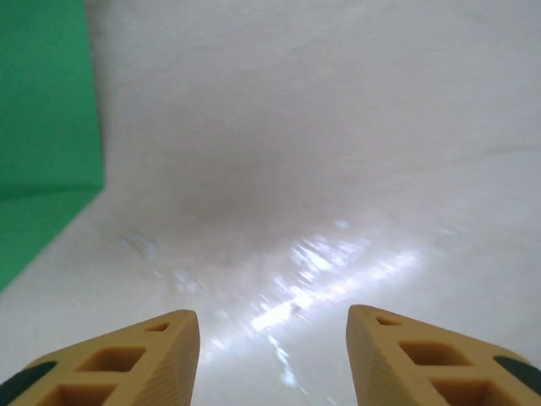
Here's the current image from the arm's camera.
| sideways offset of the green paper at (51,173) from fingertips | 8.4 cm left |
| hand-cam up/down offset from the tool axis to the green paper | 2.6 cm up |
